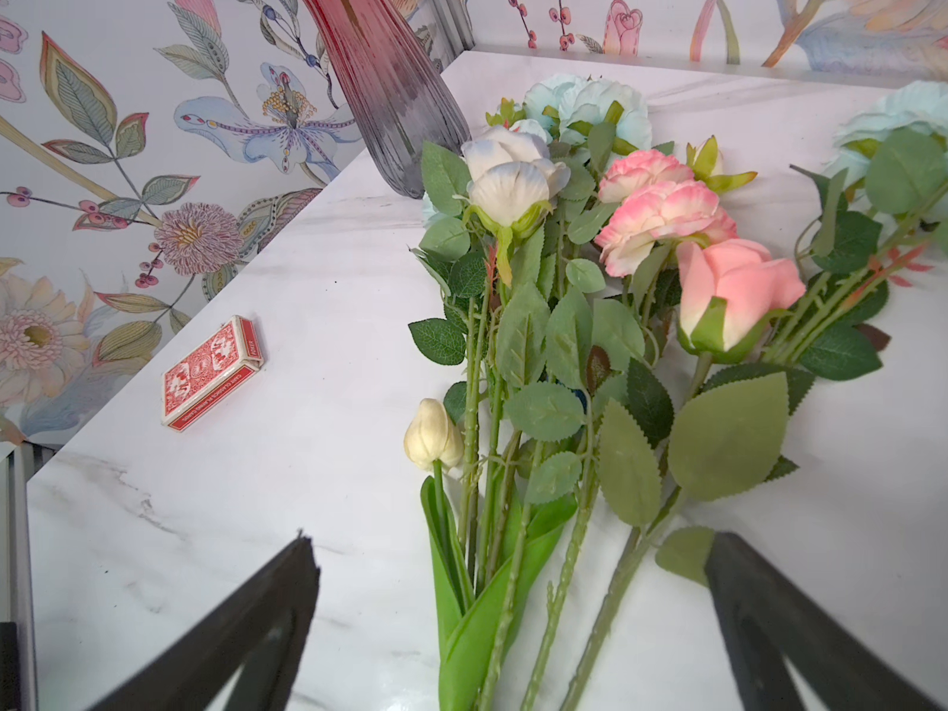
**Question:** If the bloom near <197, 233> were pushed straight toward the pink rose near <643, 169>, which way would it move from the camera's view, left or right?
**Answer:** Right.

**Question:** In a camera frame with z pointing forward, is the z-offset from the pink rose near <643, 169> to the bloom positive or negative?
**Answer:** Positive.

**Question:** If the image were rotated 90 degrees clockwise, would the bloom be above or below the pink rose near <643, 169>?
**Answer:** Above.

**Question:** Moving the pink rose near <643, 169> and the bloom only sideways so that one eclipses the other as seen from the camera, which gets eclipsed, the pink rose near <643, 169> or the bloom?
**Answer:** The bloom.

